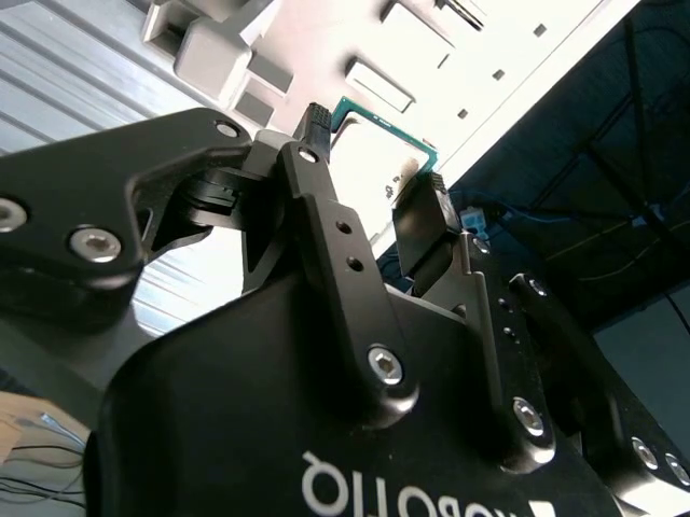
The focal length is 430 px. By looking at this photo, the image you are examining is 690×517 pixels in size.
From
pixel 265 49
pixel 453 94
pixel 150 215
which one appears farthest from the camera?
pixel 453 94

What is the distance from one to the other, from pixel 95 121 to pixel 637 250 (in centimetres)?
161.8

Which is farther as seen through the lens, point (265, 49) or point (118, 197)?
point (265, 49)

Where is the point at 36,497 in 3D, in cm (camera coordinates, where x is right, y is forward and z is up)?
(-78.6, 108.5, -61.7)

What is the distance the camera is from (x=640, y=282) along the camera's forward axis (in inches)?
60.04

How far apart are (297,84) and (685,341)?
1.168 metres

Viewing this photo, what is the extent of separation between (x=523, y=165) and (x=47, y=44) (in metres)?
1.222

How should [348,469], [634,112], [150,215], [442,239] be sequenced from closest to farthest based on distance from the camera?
[348,469], [150,215], [442,239], [634,112]

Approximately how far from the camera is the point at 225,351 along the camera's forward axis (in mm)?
65

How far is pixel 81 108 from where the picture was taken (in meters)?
0.366

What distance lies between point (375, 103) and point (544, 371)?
0.926ft

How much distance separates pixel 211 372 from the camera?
6.1 centimetres

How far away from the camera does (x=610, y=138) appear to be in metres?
1.217

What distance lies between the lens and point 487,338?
0.090m

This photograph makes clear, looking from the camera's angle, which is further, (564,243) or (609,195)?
(564,243)

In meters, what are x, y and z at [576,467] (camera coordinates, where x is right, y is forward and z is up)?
(0.046, 0.083, -0.042)

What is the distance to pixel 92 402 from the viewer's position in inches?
2.41

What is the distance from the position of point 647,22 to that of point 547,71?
1.008 metres

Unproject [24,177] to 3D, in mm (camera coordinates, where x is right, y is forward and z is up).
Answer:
(-51, 67, 13)

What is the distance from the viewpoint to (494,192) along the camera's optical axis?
1.337 m

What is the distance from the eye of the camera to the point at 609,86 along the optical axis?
1.122m

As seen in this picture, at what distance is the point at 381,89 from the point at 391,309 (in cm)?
28.9

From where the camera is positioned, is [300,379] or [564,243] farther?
[564,243]
